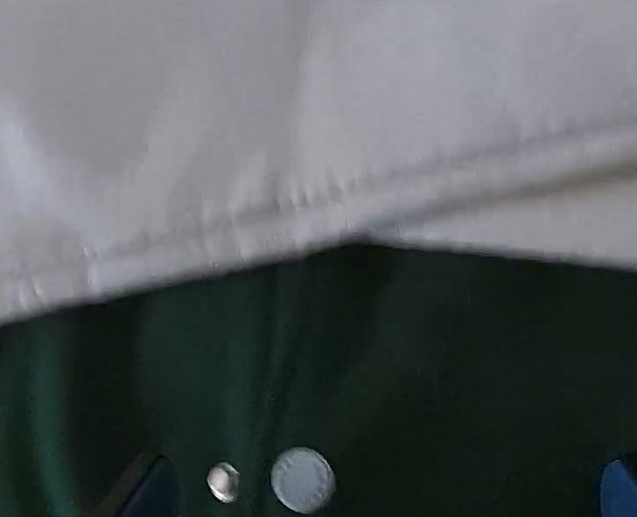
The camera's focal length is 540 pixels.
the spot at pixel column 87, row 28 distance from lens ... 18.9 cm
depth reading for the spot at pixel column 618, row 313 ... 11.5 cm
the spot at pixel column 79, row 369 distance from viewpoint ... 16.8 cm
the spot at pixel column 362, row 301 range from camera ... 14.0 cm
